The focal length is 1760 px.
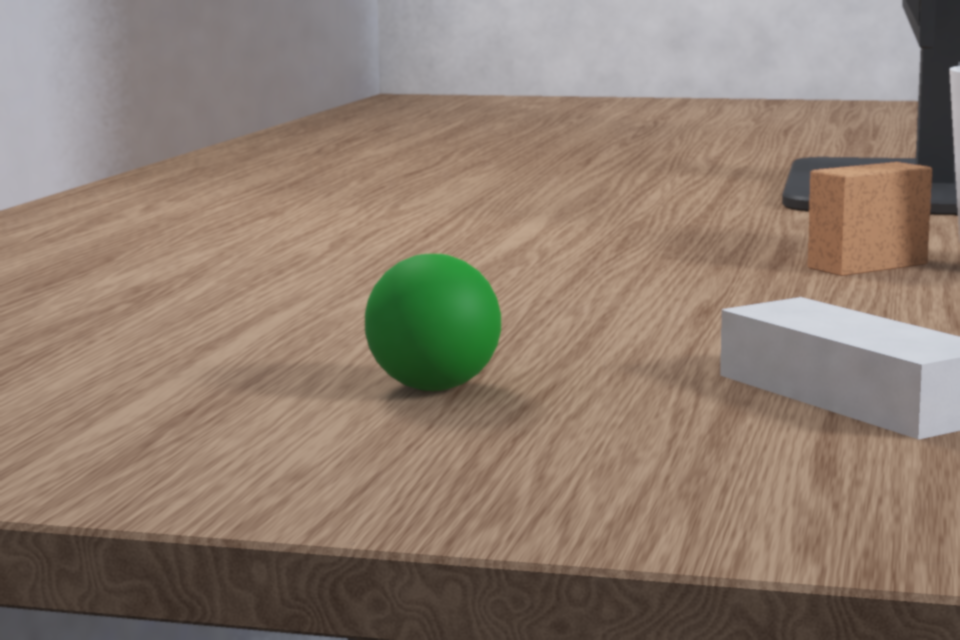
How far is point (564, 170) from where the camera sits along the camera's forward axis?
4.544 ft

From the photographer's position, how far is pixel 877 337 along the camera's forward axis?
2.262ft

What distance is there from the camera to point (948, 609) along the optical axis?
500 millimetres

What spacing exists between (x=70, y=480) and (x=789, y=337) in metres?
0.288

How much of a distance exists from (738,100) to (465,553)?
1451 mm

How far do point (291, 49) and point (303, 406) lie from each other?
110.1cm

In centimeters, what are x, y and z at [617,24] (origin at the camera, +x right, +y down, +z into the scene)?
(15.4, -33.0, 196.5)

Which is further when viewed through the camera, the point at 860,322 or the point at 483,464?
the point at 860,322

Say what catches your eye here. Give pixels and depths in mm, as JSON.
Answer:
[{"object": "block", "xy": [846, 363], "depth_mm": 681}, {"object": "box", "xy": [869, 218], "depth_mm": 959}]

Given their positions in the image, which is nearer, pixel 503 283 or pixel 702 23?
pixel 503 283

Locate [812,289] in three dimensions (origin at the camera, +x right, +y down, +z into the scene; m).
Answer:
(0.175, -0.016, 0.923)

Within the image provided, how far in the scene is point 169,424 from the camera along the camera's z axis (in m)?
0.683

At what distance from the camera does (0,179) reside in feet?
3.977

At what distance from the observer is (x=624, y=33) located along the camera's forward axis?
1.965 m

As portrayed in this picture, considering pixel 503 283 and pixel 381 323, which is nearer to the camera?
pixel 381 323

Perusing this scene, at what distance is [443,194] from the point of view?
1.266 m

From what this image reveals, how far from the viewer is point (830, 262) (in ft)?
3.158

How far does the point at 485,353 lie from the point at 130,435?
145 millimetres
